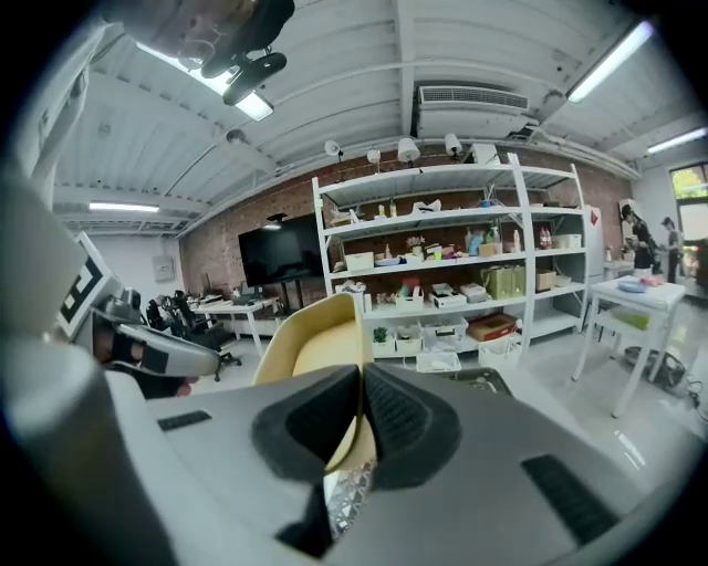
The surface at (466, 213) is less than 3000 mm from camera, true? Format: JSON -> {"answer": true}
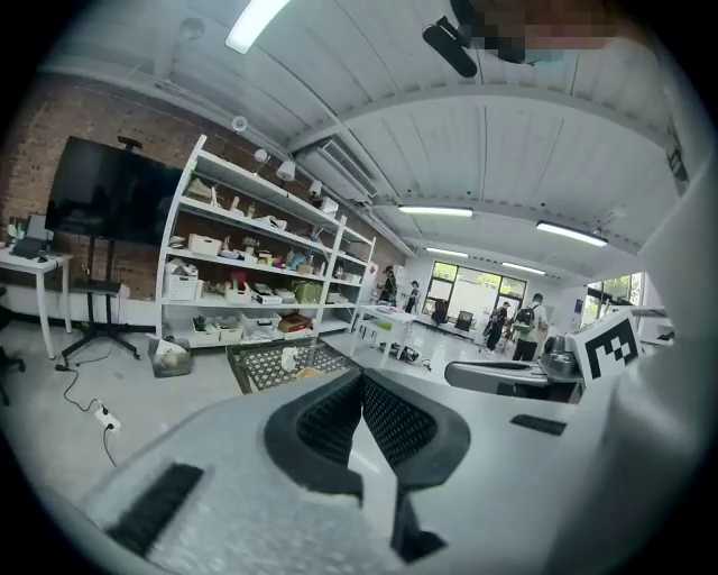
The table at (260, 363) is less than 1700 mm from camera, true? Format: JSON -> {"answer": true}
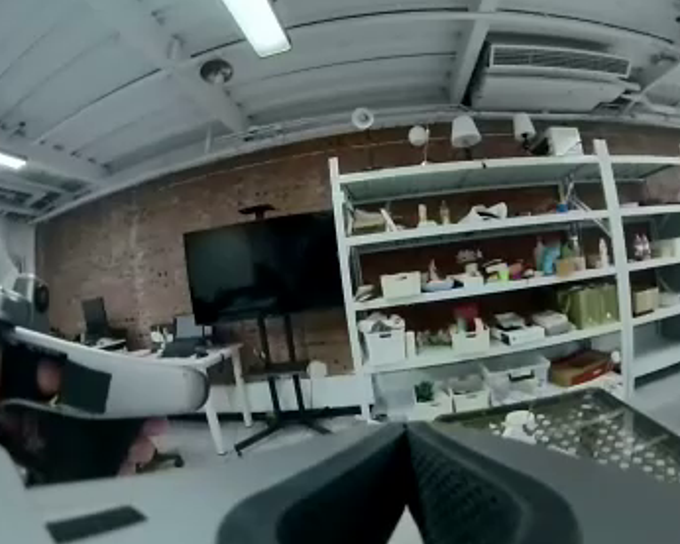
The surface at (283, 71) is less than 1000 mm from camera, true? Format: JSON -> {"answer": false}
